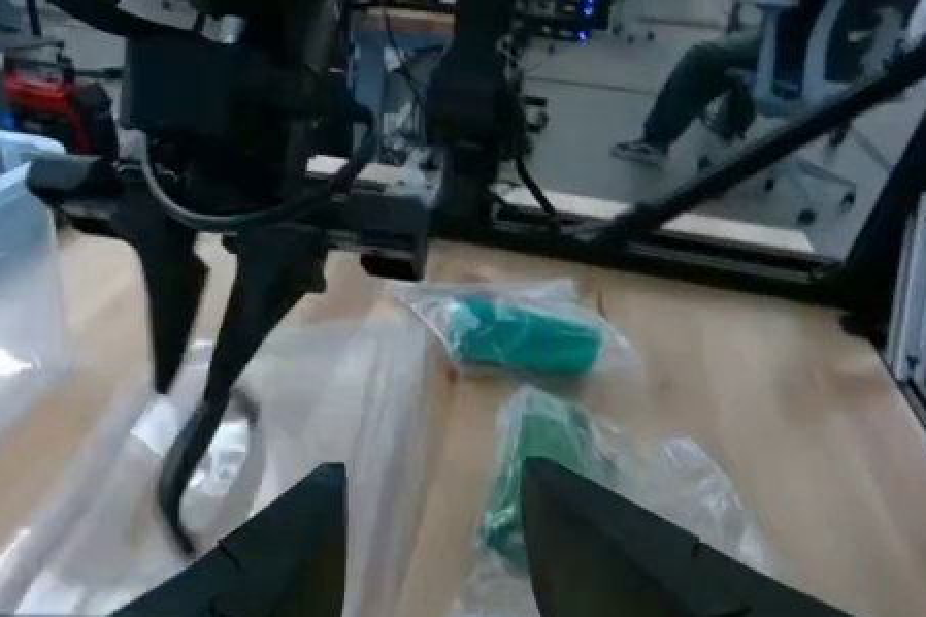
The distance between the lens and the plastic bag at (665,473) is 413mm.
Centering the tool tip on the plastic bag at (665,473) calls for a sideways translation of 175mm right.
